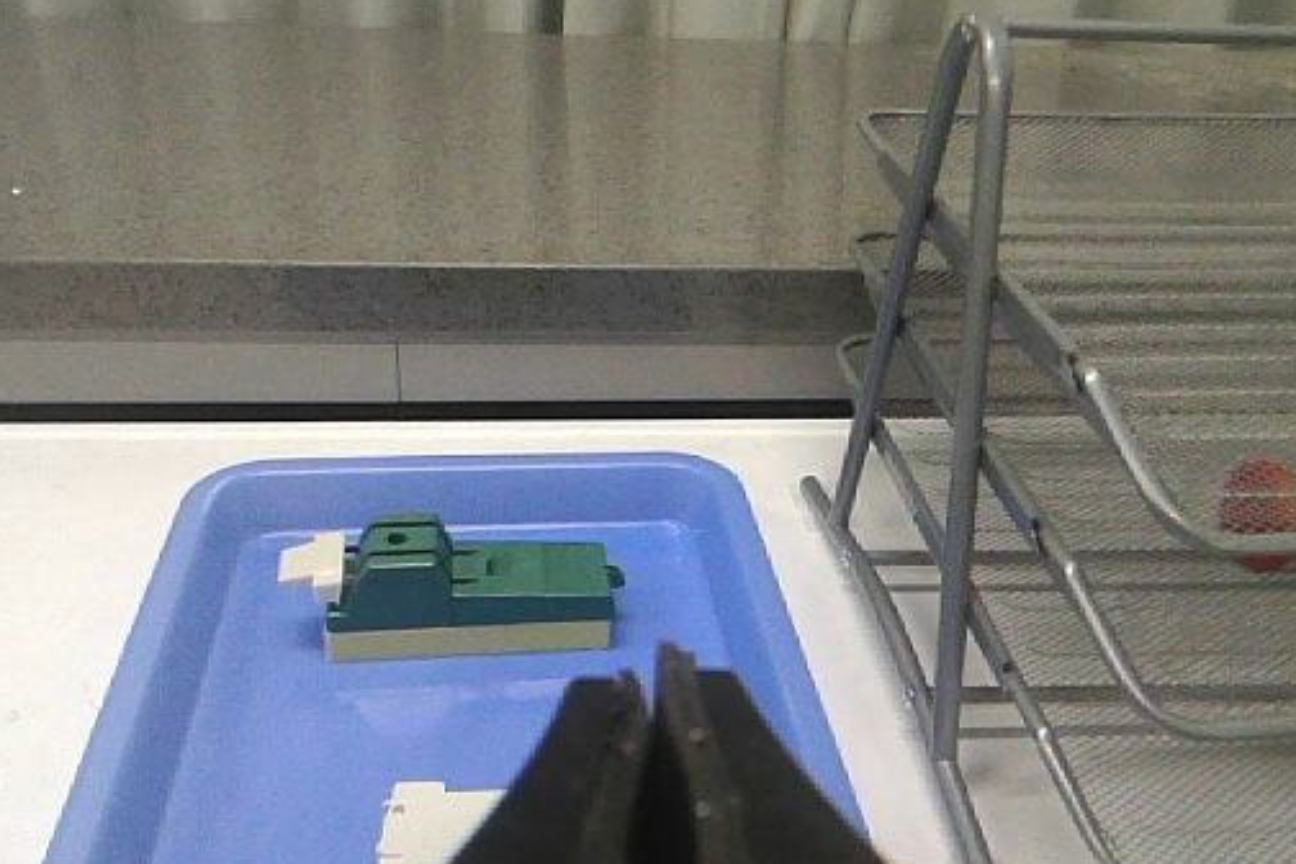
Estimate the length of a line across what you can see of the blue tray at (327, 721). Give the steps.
Physical size ~ 28.8 cm
Endpoints: (66, 814), (769, 566)
Size in the image = sqrt((769 - 66)**2 + (814 - 566)**2) = 745 px
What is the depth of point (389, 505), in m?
0.616
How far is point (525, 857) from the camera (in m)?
0.085
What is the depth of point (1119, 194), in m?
0.626
